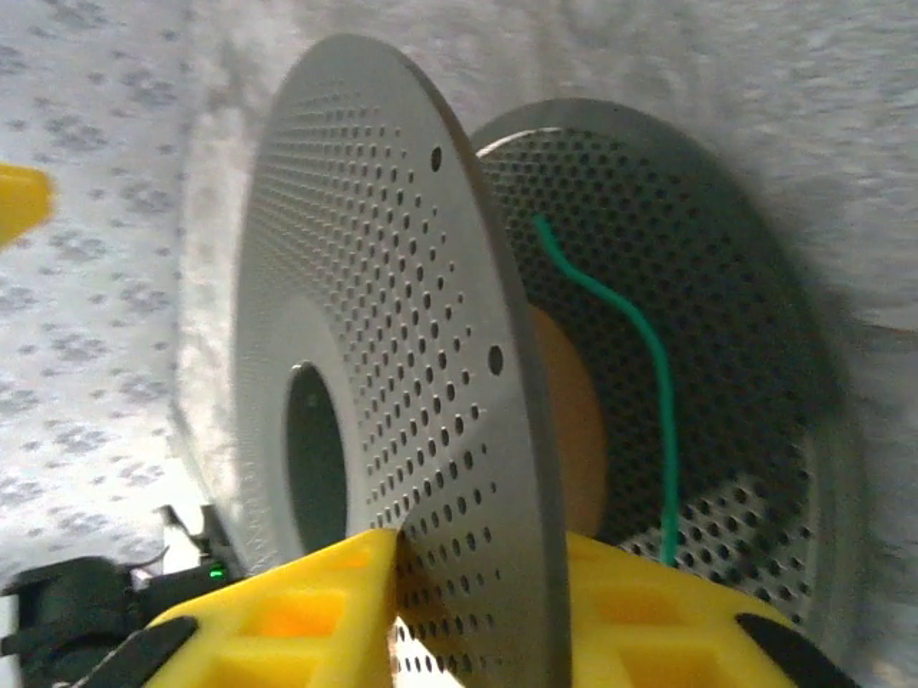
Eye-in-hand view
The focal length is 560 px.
The Euclidean distance from the gripper fingertips to the tan hub at (x=574, y=430) is 6.3 centimeters.
